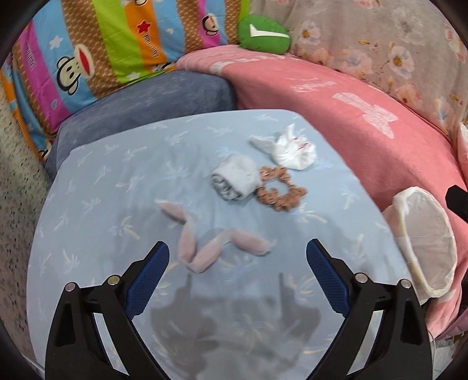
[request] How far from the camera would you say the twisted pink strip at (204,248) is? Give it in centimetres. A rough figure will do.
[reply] 18 cm.
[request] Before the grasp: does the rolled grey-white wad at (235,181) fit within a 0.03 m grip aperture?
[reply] No.
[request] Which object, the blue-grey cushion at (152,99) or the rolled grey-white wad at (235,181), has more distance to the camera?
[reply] The blue-grey cushion.
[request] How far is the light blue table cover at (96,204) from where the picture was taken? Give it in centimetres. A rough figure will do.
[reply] 23 cm.
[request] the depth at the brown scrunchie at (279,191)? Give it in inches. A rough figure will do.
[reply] 10 in.
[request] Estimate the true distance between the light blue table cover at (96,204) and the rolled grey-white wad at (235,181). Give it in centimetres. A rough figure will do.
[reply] 24 cm.
